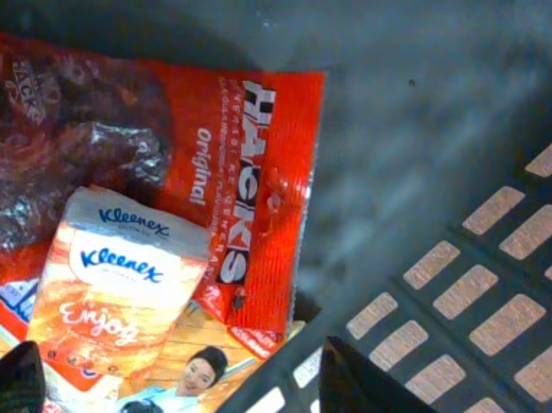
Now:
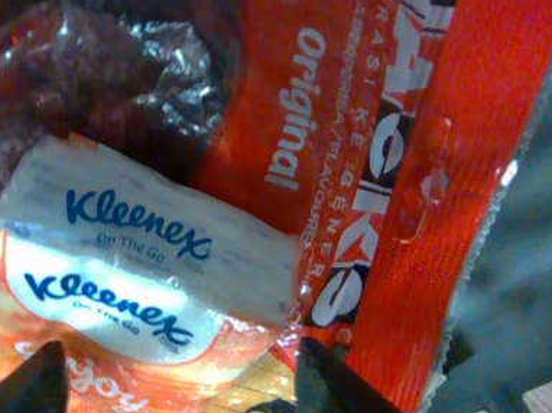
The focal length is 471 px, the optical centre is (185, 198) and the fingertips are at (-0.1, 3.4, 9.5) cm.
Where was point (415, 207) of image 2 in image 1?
[267, 215]
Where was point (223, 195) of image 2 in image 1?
[169, 210]
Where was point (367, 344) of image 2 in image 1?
[253, 296]
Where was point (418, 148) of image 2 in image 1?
[264, 184]
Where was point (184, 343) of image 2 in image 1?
[159, 281]
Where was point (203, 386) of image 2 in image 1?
[171, 310]
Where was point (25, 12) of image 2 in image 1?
[66, 127]
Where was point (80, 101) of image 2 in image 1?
[88, 170]
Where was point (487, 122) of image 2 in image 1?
[293, 167]
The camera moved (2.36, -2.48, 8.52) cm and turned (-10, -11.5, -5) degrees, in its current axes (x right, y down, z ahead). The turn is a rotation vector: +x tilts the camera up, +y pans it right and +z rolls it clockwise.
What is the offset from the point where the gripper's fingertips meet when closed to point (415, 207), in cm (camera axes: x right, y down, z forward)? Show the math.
In image 1: (267, 215)
Lens distortion: small
Without the rotation = (267, 215) rotated by (10, 11.5, 5) degrees = (372, 143)
Shift in y = 143 - 207 = -64 px
Pixels from centre = 143 - 198 = -55 px
Depth = (focal length × move down - pixels from centre × move ahead) / shift = (471 × (-2.48) - (-55) × 8.52) / (-64) = (-1168.08 - (-468.6)) / (-64) = -699.48 / (-64) = 10.9 cm
Right of the camera = (x - centre x) × depth / focal length = (415 - 185) × 10.9 / 471 = 5.3 cm
Down from the camera = (y - centre y) × depth / focal length = (207 - 198) × 10.9 / 471 = 0.2 cm
Offset = (right, down, depth) - fingertips = (5.3, 0.2, 10.9) - (-0.1, 3.4, 9.5) = (5.4, -3.2, 1.4) cm
Would the fingertips close on that exact spot? no
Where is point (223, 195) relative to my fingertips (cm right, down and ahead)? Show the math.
In image 1: (169, 210)
Lens distortion: small
Without the rotation = (169, 210) rotated by (10, 11.5, 5) degrees = (267, 129)
Shift in y = 129 - 195 = -66 px
Pixels from centre = 129 - 198 = -69 px
Depth = (focal length × move down - pixels from centre × move ahead) / shift = (471 × (-2.48) - (-69) × 8.52) / (-66) = (-1168.08 - (-587.88)) / (-66) = -580.2 / (-66) = 8.8 cm
Right of the camera = (x - centre x) × depth / focal length = (223 - 185) × 8.8 / 471 = 0.7 cm
Down from the camera = (y - centre y) × depth / focal length = (195 - 198) × 8.8 / 471 = -0.1 cm
Offset = (right, down, depth) - fingertips = (0.7, -0.1, 8.8) - (-0.1, 3.4, 9.5) = (0.8, -3.5, -0.7) cm
Would the fingertips close on that exact spot? no
